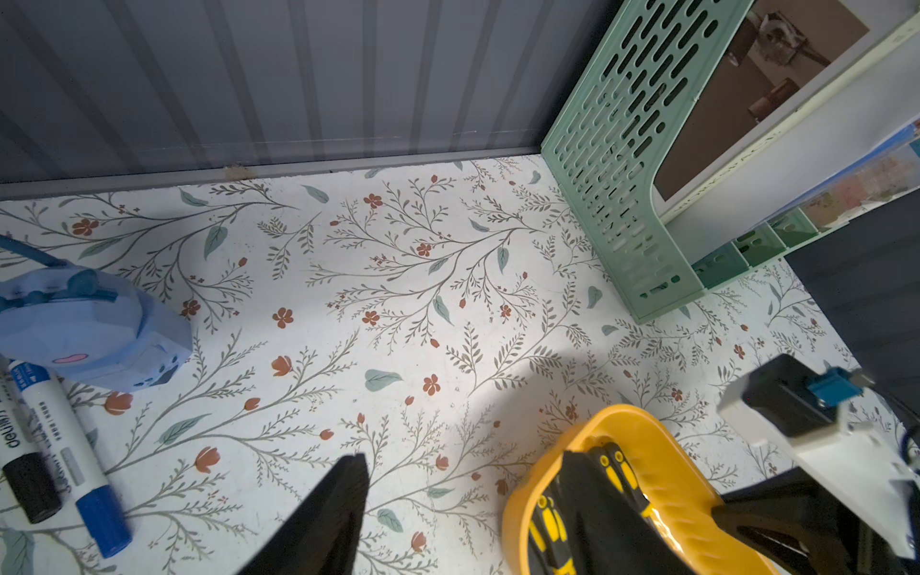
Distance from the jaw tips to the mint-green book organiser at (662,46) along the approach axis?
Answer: 28 centimeters
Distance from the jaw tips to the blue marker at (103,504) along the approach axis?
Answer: 6 centimeters
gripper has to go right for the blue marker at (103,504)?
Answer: No
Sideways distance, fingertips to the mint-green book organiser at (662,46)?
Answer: Right by 18 centimeters
